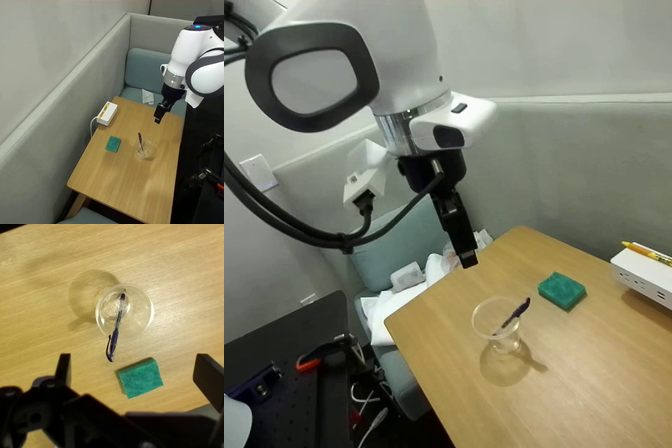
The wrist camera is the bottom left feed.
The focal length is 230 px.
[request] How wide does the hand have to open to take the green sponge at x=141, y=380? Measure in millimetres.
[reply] 83
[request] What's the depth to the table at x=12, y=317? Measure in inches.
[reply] 16.5
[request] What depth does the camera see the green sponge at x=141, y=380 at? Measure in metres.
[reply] 0.473
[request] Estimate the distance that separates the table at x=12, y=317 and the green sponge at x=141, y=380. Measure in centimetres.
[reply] 28.4
